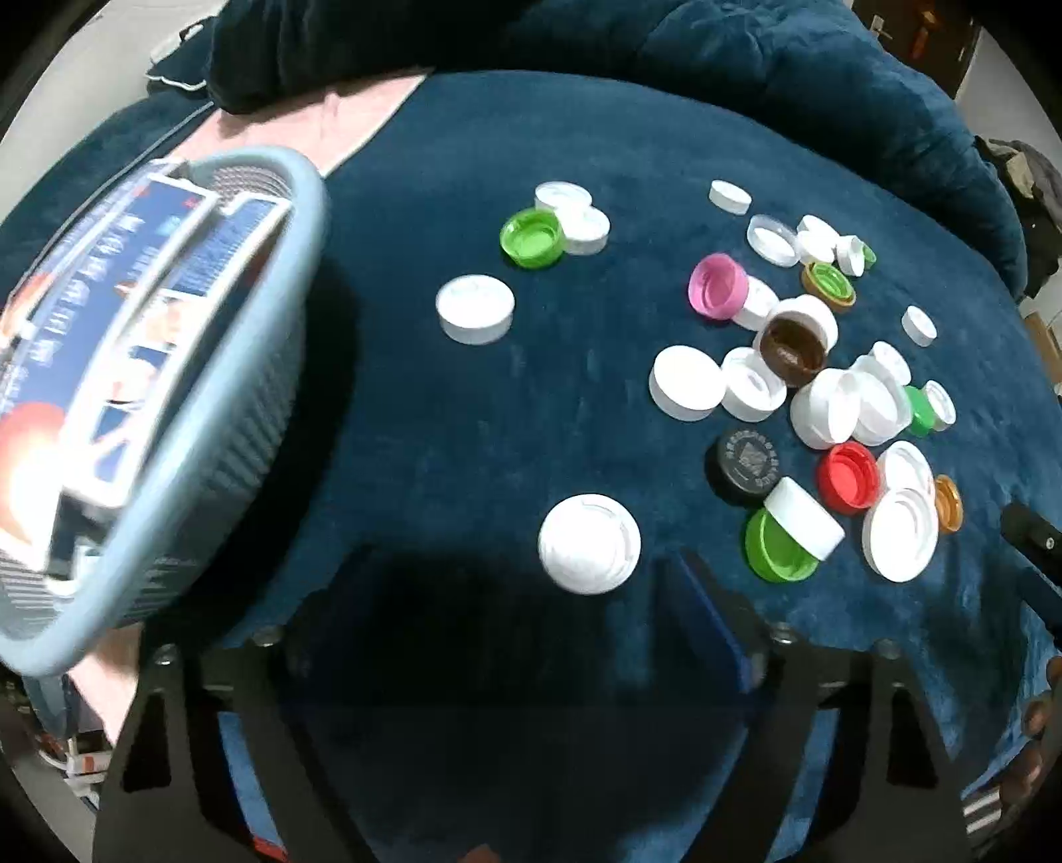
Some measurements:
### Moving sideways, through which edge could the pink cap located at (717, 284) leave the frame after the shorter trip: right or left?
Right

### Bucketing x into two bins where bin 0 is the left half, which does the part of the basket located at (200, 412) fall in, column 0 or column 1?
Column 0

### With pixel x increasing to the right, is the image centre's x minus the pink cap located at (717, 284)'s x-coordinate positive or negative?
Negative

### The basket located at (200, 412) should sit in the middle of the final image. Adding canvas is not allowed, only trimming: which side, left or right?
Right

